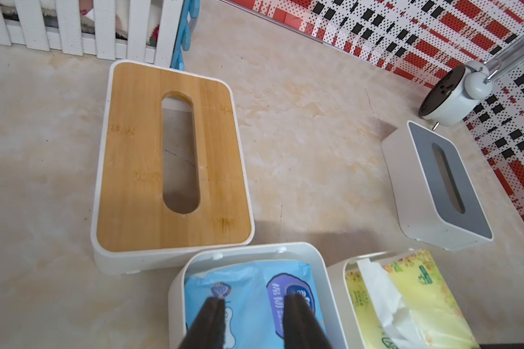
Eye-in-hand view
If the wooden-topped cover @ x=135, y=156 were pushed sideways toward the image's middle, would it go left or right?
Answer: right
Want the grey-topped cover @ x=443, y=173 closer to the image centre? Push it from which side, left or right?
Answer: right
